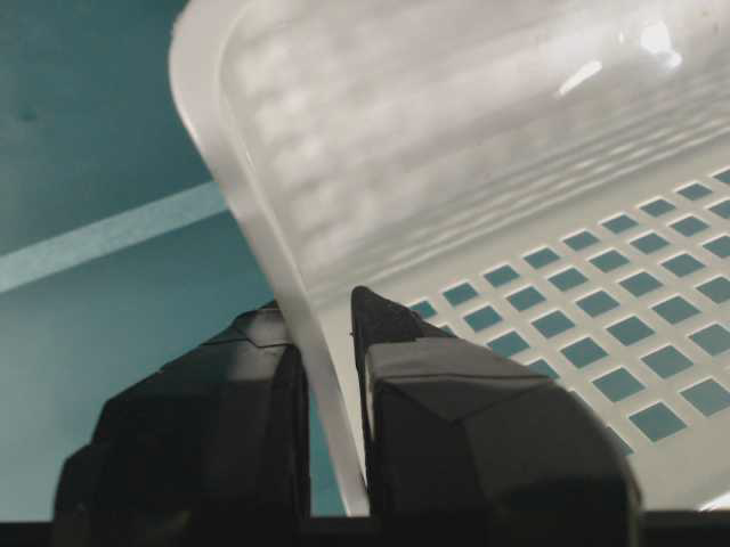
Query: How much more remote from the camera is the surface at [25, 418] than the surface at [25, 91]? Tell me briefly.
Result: 4.7 cm farther.
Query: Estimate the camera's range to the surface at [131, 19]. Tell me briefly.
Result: About 23.0 cm from the camera.
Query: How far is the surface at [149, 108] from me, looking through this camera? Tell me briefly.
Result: Estimated at 24.4 cm.
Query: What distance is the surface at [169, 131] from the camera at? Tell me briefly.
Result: Approximately 24.9 cm.
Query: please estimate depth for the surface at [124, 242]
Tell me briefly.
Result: Close to 26.0 cm.
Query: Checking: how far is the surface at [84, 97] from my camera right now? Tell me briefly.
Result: 23.5 cm, roughly.
